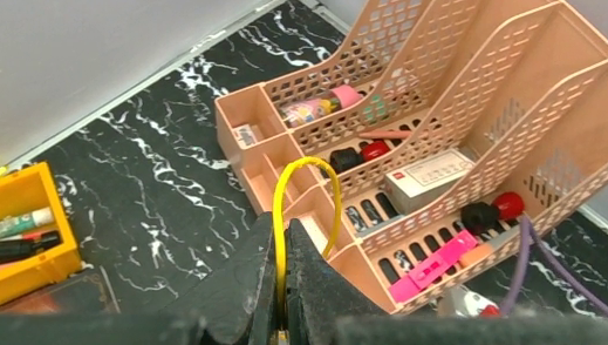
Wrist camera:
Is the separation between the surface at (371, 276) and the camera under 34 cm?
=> No.
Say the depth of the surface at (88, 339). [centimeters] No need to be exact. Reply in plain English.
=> The camera is separated from the surface at (88, 339) by 3 cm.
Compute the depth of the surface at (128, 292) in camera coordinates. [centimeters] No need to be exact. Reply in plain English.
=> The surface at (128, 292) has a depth from the camera of 59 cm.
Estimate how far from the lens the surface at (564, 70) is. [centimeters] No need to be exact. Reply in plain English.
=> From the lens, the surface at (564, 70) is about 55 cm away.
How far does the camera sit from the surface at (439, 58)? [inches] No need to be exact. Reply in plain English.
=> From the lens, the surface at (439, 58) is about 26 in away.
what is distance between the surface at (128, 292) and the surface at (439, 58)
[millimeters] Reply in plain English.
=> The surface at (128, 292) and the surface at (439, 58) are 486 mm apart.
